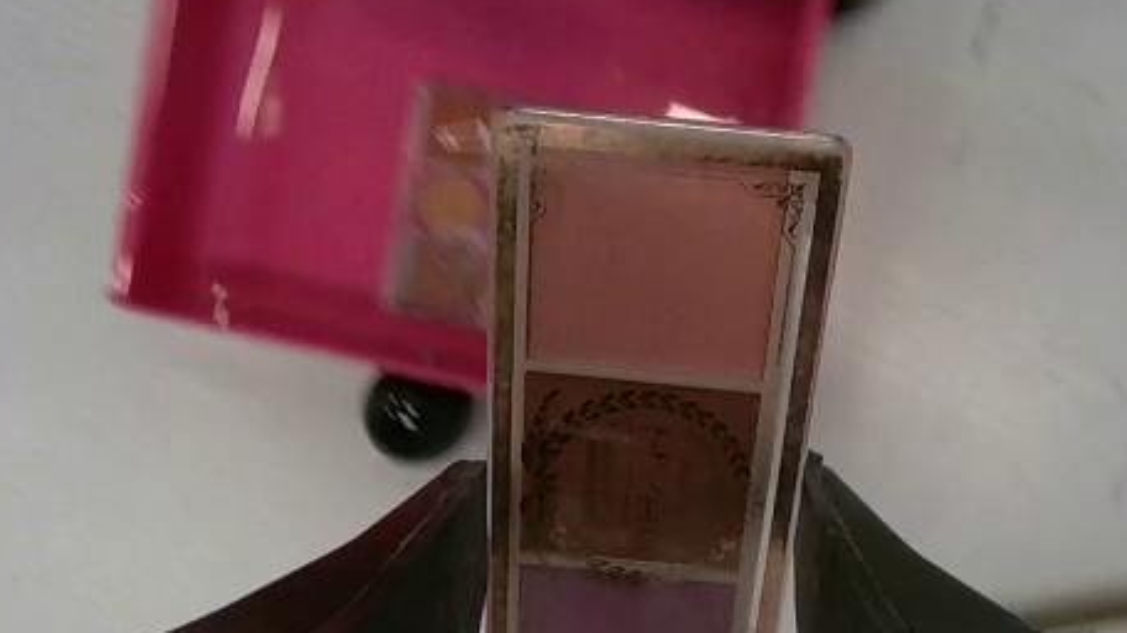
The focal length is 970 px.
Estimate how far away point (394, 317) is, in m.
0.281
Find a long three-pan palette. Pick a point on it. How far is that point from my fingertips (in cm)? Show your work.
Where the fingertips would meet: at (644, 486), depth: about 14.9 cm
Long three-pan palette: at (666, 246), depth: about 12.9 cm
Ahead = object depth - fingertip depth = 12.9 - 14.9 = -2.0 cm
Right of the fingertips: about 0.4 cm
Down from the fingertips: about -3.4 cm
Total distance = sqrt(ahead^2 + right^2 + down^2) = sqrt((-2.0)^2 + 0.4^2 + (-3.4)^2) = 4.0 cm
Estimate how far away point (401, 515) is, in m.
0.119
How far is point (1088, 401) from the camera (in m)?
0.276
